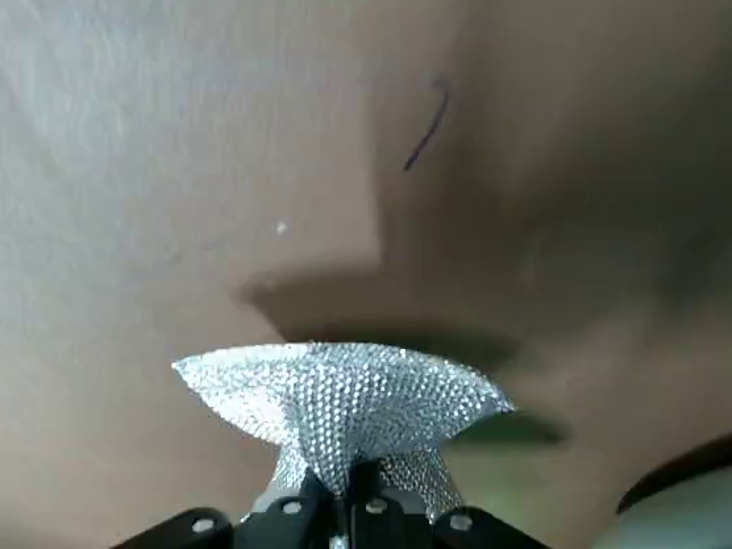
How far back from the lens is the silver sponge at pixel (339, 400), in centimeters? approx. 11.8cm
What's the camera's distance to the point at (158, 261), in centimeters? approx. 13.3cm
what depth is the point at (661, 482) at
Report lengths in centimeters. approx. 20.1cm
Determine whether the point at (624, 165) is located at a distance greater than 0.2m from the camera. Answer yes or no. no
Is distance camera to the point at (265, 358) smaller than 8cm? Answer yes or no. no
